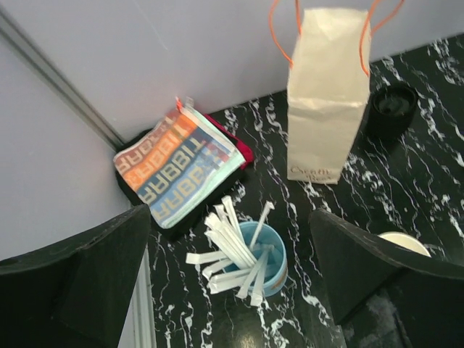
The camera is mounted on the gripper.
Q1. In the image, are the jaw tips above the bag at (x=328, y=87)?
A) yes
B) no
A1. B)

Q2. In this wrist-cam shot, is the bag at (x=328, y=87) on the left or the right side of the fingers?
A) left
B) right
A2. B)

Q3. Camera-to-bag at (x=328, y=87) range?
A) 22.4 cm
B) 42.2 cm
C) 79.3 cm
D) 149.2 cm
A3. B)

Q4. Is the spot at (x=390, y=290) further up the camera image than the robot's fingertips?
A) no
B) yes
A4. A)

